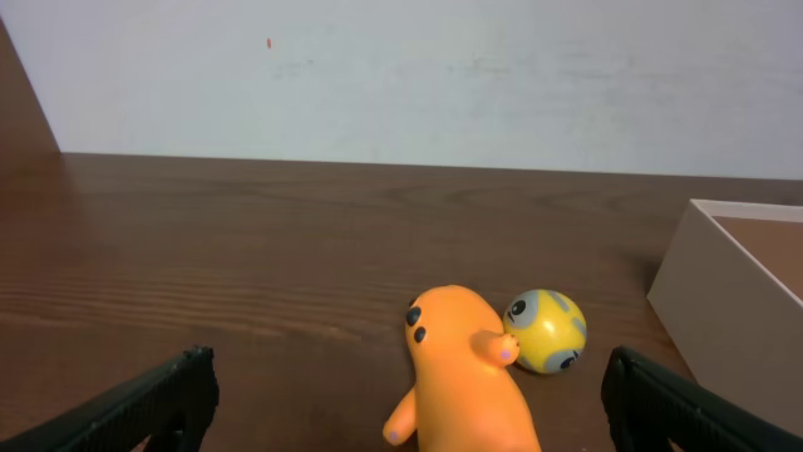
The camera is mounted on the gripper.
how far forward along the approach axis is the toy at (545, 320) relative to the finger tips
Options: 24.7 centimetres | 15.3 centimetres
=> 15.3 centimetres
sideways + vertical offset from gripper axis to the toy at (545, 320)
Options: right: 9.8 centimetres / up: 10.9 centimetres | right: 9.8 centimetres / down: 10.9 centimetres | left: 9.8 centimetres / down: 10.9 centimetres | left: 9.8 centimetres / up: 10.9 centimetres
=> right: 9.8 centimetres / down: 10.9 centimetres
